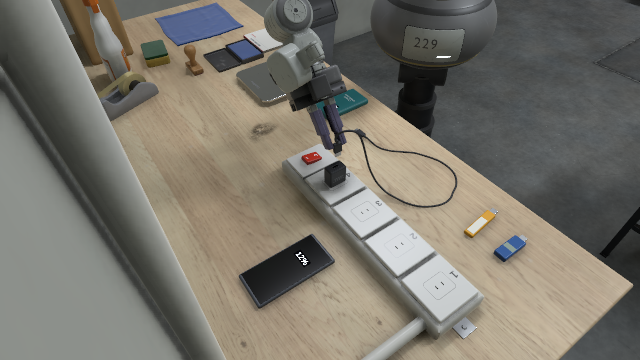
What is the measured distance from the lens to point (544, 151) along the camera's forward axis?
7.139 feet

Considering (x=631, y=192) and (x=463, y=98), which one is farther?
(x=463, y=98)

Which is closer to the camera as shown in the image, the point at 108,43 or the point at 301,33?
the point at 301,33

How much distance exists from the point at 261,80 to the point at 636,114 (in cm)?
240.6

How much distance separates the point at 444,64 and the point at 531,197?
118.7 cm

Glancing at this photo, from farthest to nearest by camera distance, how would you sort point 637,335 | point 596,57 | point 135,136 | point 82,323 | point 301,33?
1. point 596,57
2. point 637,335
3. point 135,136
4. point 301,33
5. point 82,323

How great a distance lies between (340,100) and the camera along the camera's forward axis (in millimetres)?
1002

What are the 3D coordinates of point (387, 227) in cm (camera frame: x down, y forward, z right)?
(8.2, 69.9, 11.6)

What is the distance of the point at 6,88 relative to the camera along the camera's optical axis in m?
0.122

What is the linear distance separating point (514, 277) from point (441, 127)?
69.45 inches

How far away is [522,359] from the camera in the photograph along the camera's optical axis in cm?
58.1

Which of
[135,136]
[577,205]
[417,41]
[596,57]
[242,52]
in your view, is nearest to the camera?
[135,136]

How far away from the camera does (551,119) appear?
7.759 feet

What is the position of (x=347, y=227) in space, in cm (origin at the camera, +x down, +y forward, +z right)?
(8.3, 71.1, 4.8)

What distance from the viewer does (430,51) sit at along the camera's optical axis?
3.352 feet

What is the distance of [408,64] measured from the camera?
110.2 centimetres

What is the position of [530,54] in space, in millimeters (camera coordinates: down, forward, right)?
(-890, 2881, 1493)

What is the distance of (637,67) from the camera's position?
273.2 cm

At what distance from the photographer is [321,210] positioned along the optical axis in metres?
0.760

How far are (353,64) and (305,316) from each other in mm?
2436

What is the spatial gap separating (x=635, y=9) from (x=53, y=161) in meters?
4.422

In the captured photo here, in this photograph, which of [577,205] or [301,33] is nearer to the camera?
[301,33]

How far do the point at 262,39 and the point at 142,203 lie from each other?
1.168 meters
